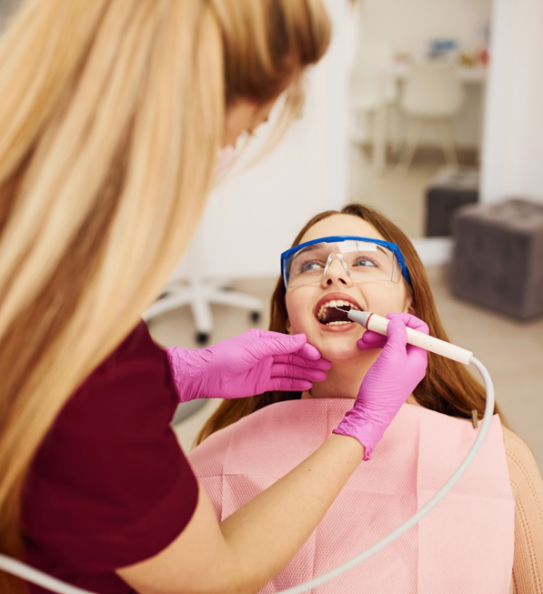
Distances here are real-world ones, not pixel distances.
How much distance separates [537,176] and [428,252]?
0.79 meters

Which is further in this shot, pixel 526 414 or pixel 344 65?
pixel 344 65

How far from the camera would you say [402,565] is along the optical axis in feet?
3.27

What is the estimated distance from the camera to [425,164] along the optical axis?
12.0ft

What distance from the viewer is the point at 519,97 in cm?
354

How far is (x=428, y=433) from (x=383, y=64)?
9.25 ft

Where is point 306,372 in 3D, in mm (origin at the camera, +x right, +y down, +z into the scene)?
(76, 162, 1249)

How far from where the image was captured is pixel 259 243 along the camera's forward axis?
3.65 metres

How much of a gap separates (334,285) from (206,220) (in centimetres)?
235

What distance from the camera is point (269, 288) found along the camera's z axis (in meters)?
3.71

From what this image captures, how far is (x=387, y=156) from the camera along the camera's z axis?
365 cm

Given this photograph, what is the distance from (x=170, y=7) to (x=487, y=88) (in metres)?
3.43

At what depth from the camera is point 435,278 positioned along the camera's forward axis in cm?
373

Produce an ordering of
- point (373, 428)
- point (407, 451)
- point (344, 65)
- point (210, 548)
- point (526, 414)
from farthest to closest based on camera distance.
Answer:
point (344, 65)
point (526, 414)
point (407, 451)
point (373, 428)
point (210, 548)

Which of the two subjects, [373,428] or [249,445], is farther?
[249,445]

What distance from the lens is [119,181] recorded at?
60 centimetres

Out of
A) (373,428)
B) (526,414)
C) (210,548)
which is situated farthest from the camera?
(526,414)

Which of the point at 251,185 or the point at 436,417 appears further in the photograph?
the point at 251,185

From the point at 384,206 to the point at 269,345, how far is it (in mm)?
2760

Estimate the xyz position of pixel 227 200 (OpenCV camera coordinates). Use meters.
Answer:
(-0.26, -0.58, 3.49)

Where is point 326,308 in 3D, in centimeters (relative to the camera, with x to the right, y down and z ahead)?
(12, 3, 125)

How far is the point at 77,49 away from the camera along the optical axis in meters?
0.61

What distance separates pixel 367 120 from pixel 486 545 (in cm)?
293
